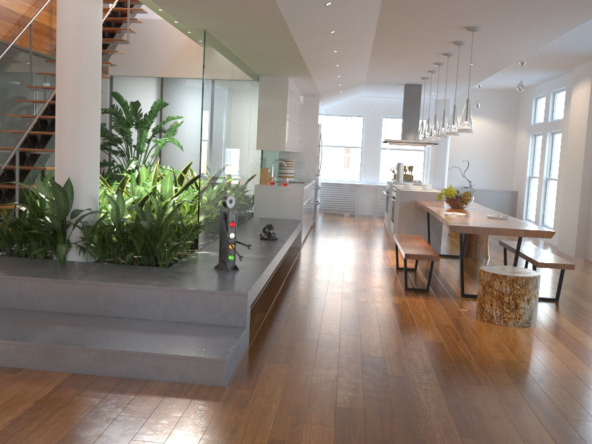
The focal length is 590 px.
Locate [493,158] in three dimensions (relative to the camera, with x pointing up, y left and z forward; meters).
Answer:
(1.29, -4.00, 12.12)

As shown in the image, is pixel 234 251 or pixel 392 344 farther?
pixel 234 251

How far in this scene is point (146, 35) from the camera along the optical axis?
8503 mm

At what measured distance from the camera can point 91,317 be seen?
3.79 metres

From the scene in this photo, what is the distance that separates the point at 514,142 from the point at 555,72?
2877 millimetres

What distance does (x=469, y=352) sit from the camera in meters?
3.98

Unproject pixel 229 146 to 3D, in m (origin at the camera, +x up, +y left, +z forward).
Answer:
(0.79, 0.70, 6.24)

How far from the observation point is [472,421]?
2.93 metres

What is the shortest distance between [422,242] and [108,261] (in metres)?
3.29

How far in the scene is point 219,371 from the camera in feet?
10.4

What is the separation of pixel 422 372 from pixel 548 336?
4.67 ft

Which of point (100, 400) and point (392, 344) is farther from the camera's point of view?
point (392, 344)

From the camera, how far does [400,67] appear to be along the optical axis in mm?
8271

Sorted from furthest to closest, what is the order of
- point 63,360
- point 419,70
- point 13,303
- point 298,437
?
1. point 419,70
2. point 13,303
3. point 63,360
4. point 298,437

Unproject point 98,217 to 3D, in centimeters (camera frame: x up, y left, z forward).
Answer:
(3, 150, 448)

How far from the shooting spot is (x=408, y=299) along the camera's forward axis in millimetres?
5373

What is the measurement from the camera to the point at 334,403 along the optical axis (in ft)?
9.99

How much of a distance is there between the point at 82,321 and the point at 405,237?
155 inches

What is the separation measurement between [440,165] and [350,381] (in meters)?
9.94

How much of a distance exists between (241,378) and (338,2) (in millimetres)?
2841

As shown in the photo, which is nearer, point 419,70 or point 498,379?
point 498,379

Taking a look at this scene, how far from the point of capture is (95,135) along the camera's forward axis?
4.48 metres

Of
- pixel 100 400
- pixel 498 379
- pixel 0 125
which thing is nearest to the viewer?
pixel 100 400
